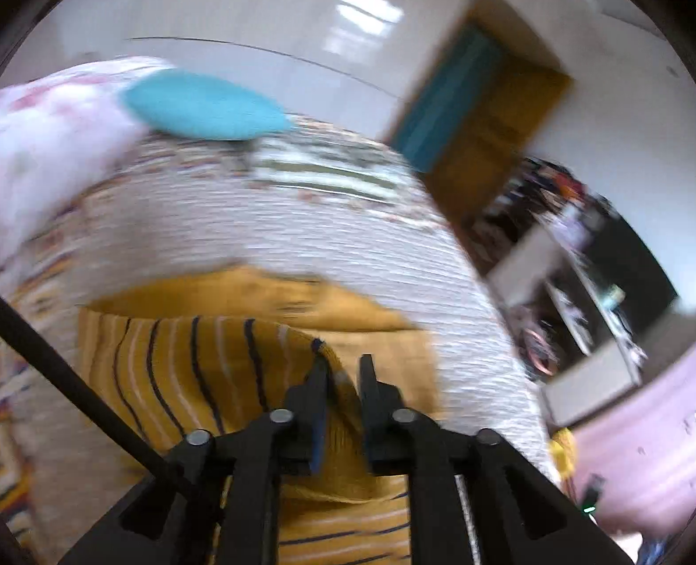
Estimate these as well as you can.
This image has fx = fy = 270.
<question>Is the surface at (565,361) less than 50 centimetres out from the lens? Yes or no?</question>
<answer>No.</answer>
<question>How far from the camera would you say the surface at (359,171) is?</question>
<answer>66.3 centimetres.</answer>
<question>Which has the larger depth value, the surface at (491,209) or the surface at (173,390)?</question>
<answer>The surface at (491,209).</answer>
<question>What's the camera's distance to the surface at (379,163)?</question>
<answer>71.6 centimetres.</answer>
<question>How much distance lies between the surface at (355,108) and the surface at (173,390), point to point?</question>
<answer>202.4 centimetres.</answer>
